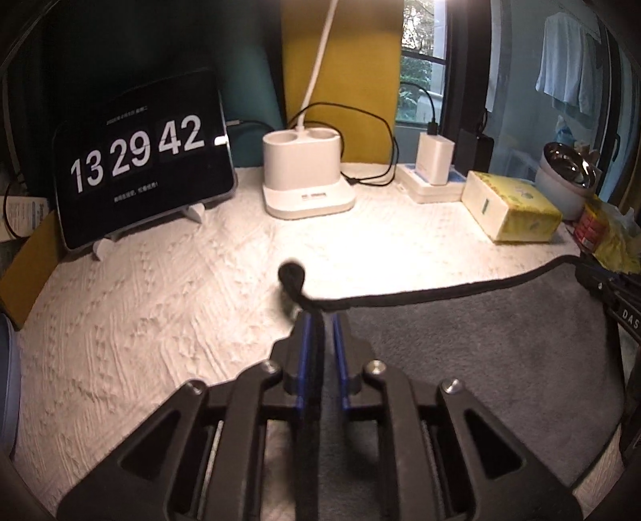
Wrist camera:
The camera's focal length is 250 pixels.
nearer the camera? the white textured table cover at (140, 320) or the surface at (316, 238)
The white textured table cover at (140, 320)
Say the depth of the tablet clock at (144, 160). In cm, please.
About 21.6 cm
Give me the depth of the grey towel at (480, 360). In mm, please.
About 123 mm
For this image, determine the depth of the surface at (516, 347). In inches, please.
About 4.9 in
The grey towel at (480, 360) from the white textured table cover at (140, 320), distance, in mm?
About 248 mm
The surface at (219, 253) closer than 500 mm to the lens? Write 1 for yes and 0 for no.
1
